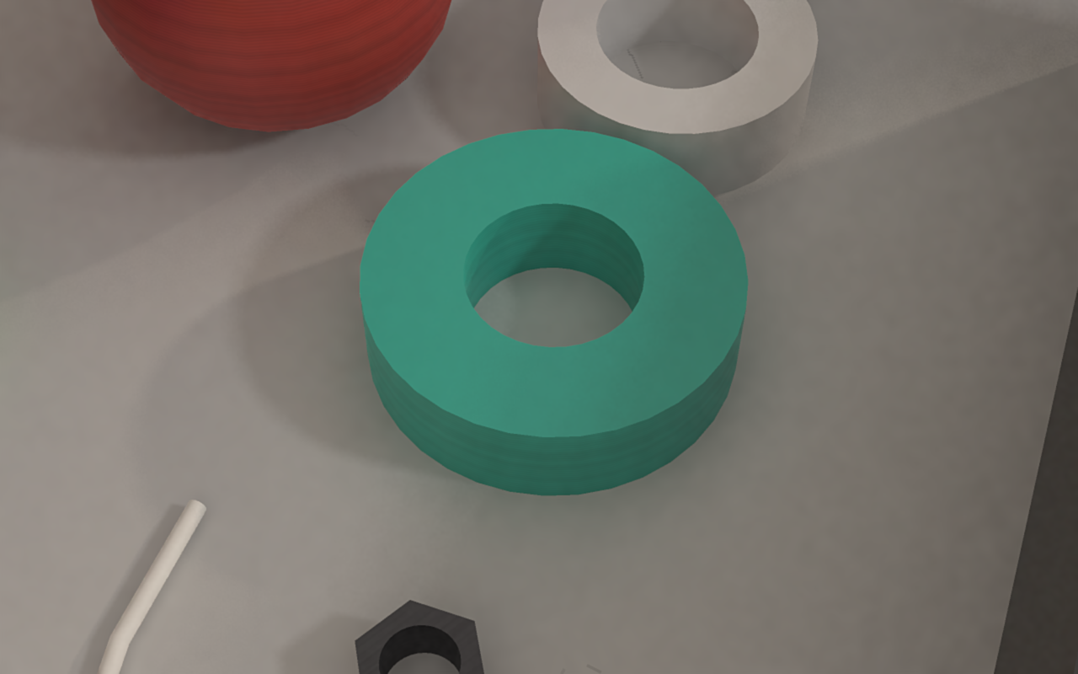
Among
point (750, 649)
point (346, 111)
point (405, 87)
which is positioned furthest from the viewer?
point (405, 87)

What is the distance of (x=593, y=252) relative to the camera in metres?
0.326

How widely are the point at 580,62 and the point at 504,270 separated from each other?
0.044m

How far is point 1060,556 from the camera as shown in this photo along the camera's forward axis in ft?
0.801

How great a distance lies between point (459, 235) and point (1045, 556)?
0.379ft

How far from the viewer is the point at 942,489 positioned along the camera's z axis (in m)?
0.305

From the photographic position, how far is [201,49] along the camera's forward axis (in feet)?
1.020

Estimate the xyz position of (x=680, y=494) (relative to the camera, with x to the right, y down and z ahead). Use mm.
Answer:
(25, 27, 304)

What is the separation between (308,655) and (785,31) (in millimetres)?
153

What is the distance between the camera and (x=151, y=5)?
30.9 centimetres

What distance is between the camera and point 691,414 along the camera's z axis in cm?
30.0

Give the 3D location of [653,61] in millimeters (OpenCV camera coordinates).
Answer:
(24, -58, 365)

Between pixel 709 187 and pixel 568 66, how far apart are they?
0.119ft

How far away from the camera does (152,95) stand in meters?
0.358

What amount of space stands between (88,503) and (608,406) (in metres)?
0.092

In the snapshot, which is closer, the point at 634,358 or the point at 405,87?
the point at 634,358

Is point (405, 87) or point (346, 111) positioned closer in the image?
point (346, 111)

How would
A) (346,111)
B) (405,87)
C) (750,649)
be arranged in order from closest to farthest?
(750,649) < (346,111) < (405,87)

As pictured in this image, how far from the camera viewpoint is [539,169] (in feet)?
1.056

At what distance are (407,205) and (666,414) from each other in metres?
0.063

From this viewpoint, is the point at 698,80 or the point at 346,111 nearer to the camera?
the point at 346,111

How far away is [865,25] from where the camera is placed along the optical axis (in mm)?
371

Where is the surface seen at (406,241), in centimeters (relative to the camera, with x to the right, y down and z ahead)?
(-2.4, -1.7, 31.2)
